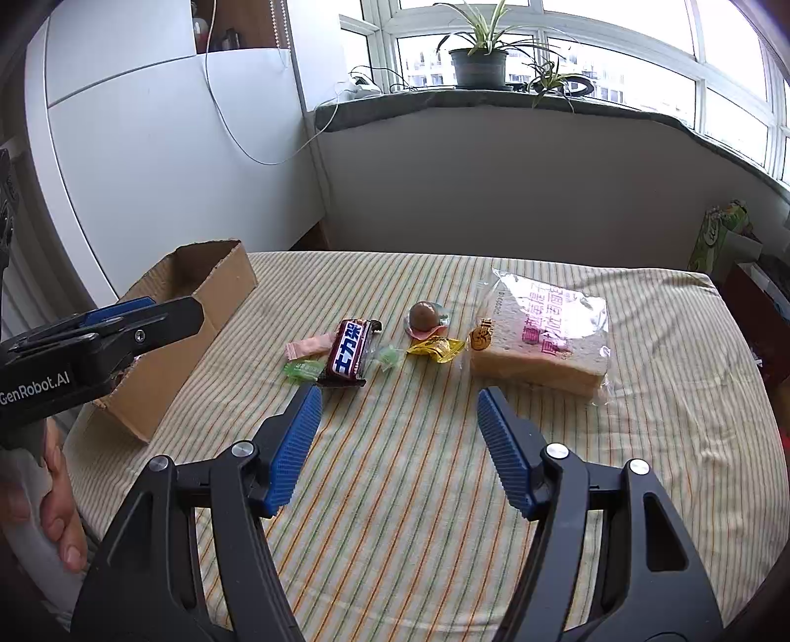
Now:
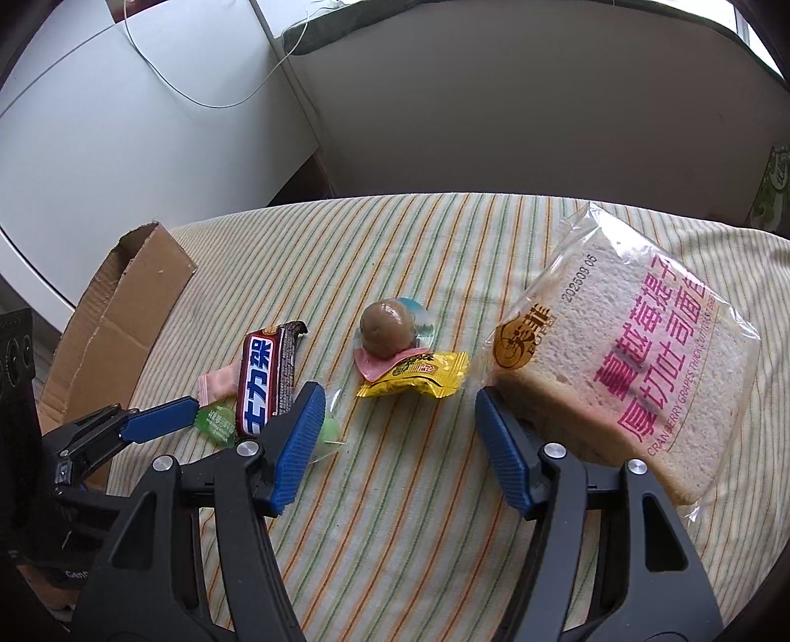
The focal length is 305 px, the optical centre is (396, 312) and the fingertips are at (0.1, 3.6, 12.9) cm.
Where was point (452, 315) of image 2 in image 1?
[457, 312]
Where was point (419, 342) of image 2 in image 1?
[442, 323]
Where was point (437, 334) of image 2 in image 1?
[450, 320]
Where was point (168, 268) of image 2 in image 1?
[241, 277]
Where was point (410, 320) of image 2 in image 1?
[437, 311]
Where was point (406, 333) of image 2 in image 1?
[436, 318]
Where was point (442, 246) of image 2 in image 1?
[448, 281]
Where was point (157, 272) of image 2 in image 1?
[235, 277]
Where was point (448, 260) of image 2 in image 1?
[452, 288]
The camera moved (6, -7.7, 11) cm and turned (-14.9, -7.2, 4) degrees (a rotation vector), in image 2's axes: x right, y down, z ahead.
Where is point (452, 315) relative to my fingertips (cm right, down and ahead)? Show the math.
In image 1: (457, 312)
Lens distortion: small
Without the rotation = (457, 312) rotated by (14.9, 7.2, -4) degrees = (498, 223)
Parallax in y = 223 - 315 = -92 px
Pixels from centre = 223 - 312 = -89 px
Depth = (focal length * move down - pixels from centre * move ahead) / parallax = (305 * (-7.7) - (-89) * 11) / (-92) = (-2348.5 - (-979)) / (-92) = -1369.5 / (-92) = 14.9 cm
Right of the camera = (x - centre x) * depth / focal length = (452 - 396) * 14.9 / 305 = 2.7 cm
Down from the camera = (y - centre y) * depth / focal length = (315 - 312) * 14.9 / 305 = 0.1 cm
Offset = (right, down, depth) - fingertips = (2.7, 0.1, 14.9) - (0.1, 3.6, 12.9) = (2.6, -3.5, 2.0) cm
If I closed now, would that point be between the fingertips? no
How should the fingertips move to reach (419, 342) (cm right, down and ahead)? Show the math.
In image 1: (442, 323)
Lens distortion: small
Without the rotation = (442, 323) rotated by (14.9, 7.2, -4) degrees = (482, 237)
Parallax in y = 237 - 342 = -105 px
Pixels from centre = 237 - 312 = -75 px
Depth = (focal length * move down - pixels from centre * move ahead) / parallax = (305 * (-7.7) - (-75) * 11) / (-105) = (-2348.5 - (-825)) / (-105) = -1523.5 / (-105) = 14.5 cm
Right of the camera = (x - centre x) * depth / focal length = (419 - 396) * 14.5 / 305 = 1.1 cm
Down from the camera = (y - centre y) * depth / focal length = (342 - 312) * 14.5 / 305 = 1.4 cm
Offset = (right, down, depth) - fingertips = (1.1, 1.4, 14.5) - (0.1, 3.6, 12.9) = (1.0, -2.2, 1.6) cm
If I closed now, would that point be between the fingertips? no
